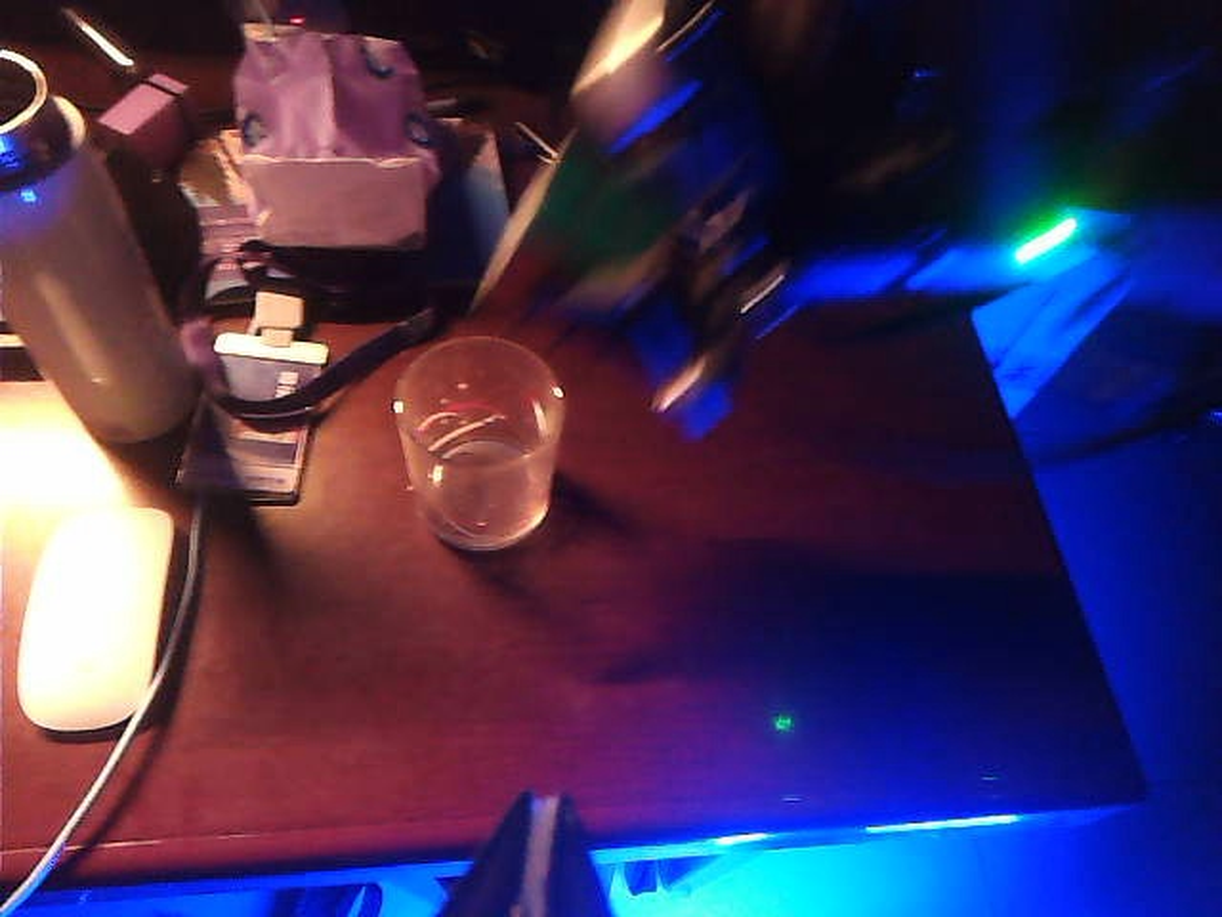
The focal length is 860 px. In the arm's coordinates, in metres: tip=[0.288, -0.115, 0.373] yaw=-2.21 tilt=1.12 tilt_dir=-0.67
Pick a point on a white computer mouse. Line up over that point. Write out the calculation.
White computer mouse: pixel (90, 625)
Spot straight below the gripper: below the picture
Offset right in the picture ~ -0.222 m
Offset up in the picture ~ 0.145 m
Picture right, in the arm's axes = (cos(yaw), sin(yaw)) = (cos(-2.21), sin(-2.21)) = (-0.597, -0.803)
Picture up, in the arm's axes = (-sin(yaw), cos(yaw)) = (0.803, -0.597)
Move = offset right * picture right + offset up * picture up = -0.222 * (-0.597, -0.803) + 0.145 * (0.803, -0.597) = (0.249, 0.092) m
New position = tip + move = (0.288, -0.115) + (0.249, 0.092) = (0.537, -0.023) m
Distance to move = sqrt(0.249**2 + 0.092**2) = 0.265 m
Lined up already (within 0.02 m)? 0.265 >= 0.02, so no
